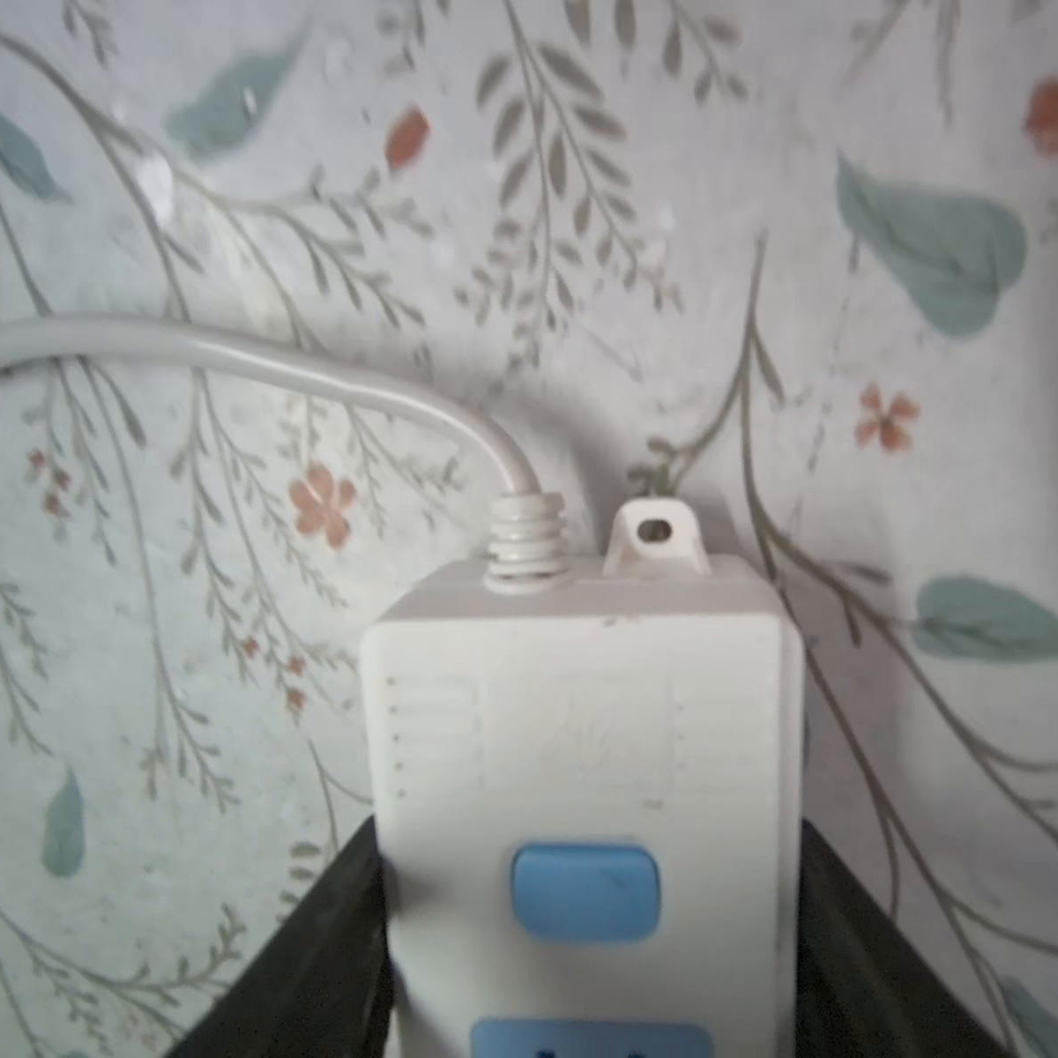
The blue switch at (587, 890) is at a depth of 7 cm.
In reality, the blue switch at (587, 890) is 1 cm wide.
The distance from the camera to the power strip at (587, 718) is 7 cm.
